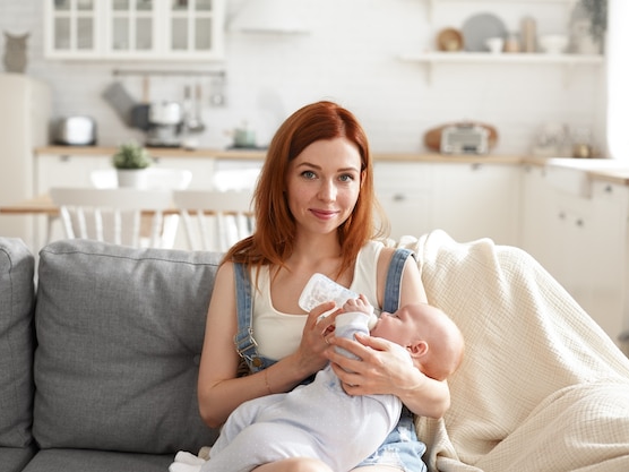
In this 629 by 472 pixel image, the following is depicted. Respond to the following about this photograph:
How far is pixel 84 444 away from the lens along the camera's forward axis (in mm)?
2090

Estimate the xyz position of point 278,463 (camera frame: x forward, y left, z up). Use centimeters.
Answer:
(162, 6, -39)

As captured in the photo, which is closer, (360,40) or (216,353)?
(216,353)

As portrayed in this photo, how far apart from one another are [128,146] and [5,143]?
2313 mm

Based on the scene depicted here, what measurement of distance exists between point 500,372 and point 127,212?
7.54 ft

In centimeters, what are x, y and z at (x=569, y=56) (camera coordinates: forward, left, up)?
(642, -174, 123)

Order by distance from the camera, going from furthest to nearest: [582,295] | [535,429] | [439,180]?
[439,180], [582,295], [535,429]

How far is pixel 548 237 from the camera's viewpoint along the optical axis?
5.62 metres

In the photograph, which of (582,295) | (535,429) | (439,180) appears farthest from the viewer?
(439,180)

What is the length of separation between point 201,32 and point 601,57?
277cm

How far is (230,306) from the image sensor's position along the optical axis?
1956 millimetres

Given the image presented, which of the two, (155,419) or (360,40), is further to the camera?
(360,40)

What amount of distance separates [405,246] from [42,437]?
0.94 meters

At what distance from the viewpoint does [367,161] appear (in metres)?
1.99

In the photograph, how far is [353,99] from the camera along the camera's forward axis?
22.0ft

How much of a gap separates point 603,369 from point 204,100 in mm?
5198

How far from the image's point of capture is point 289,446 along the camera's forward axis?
1.66 meters

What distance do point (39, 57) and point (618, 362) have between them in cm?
575

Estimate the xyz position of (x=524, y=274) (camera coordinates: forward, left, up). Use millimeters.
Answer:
(2084, -465, -85)

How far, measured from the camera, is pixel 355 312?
1770 millimetres

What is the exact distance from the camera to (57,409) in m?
2.08

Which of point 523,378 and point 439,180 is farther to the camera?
point 439,180

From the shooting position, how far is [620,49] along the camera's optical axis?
5.85m
